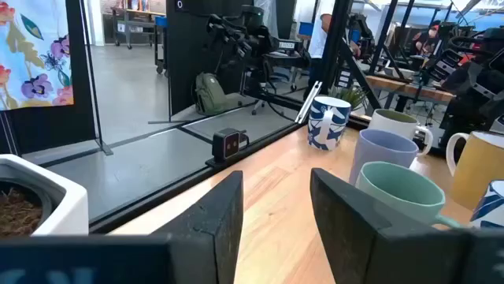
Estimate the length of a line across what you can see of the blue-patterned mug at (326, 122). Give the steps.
Actual size ~ 8.3 cm
Edge pixels: (310, 118), (344, 128)
Size in pixels = sqrt((344 - 310)**2 + (128 - 118)**2) = 35 px
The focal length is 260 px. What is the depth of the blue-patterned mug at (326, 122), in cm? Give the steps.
Distance from the camera = focal length * actual size / size in pixels = 260 * 8.3 / 35 = 61.7 cm
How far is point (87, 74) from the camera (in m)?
1.627
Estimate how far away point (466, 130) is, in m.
0.628
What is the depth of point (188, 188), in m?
0.394
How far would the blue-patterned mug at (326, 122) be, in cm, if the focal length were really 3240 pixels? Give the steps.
Distance from the camera = focal length * actual size / size in pixels = 3240 * 8.3 / 35 = 768.3 cm
